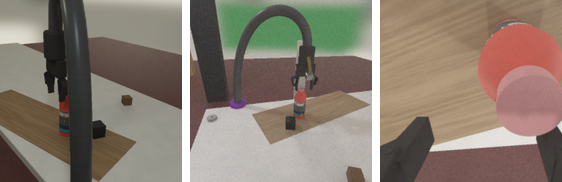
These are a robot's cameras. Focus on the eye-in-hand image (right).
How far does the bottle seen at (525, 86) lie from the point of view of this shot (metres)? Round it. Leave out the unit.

0.06

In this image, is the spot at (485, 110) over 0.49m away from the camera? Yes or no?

no

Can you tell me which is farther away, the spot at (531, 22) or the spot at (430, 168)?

spot at (430, 168)

